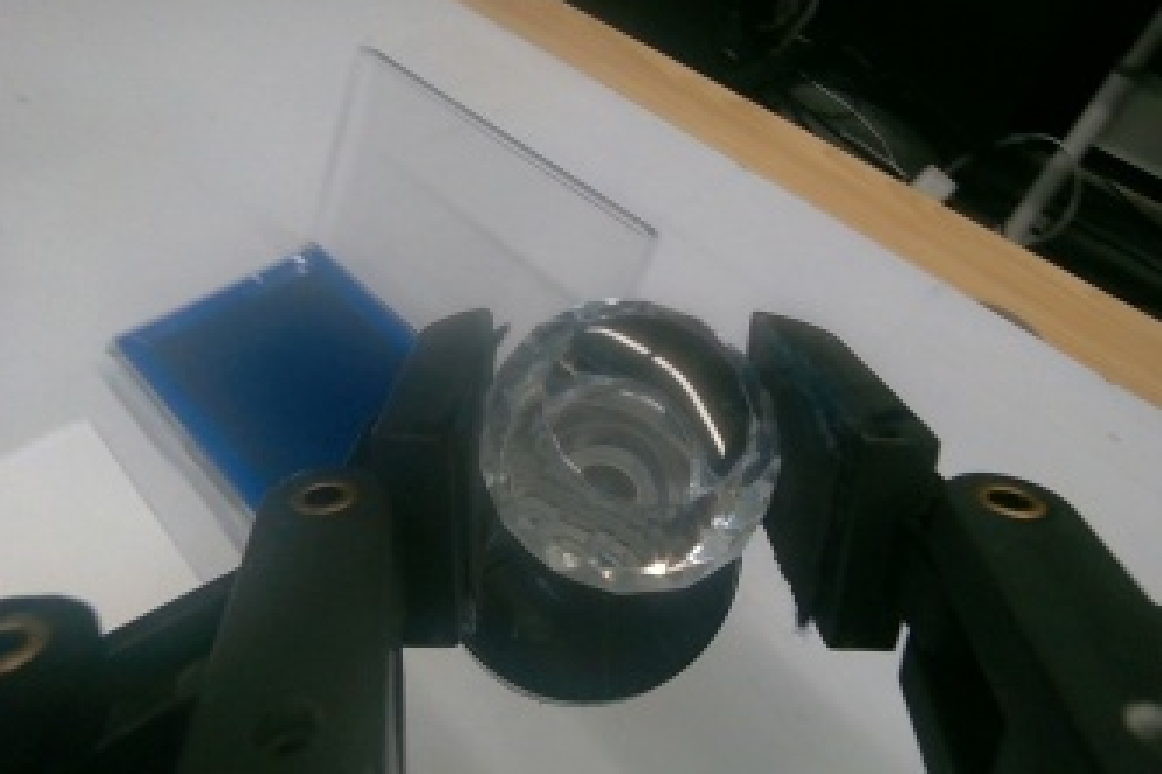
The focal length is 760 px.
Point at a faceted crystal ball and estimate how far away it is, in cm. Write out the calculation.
Pixel: (628, 432)
Opposite edges: (486, 406), (772, 488)
Size in the image = sqrt((772 - 486)^2 + (488 - 406)^2) = 298 px
Actual size: about 3.5 cm
Depth = focal length * actual size / size in the image = 760 * 3.5 / 298 = 8.9 cm
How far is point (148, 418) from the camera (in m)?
0.265
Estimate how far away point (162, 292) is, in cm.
30.7
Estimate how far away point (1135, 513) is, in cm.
28.4
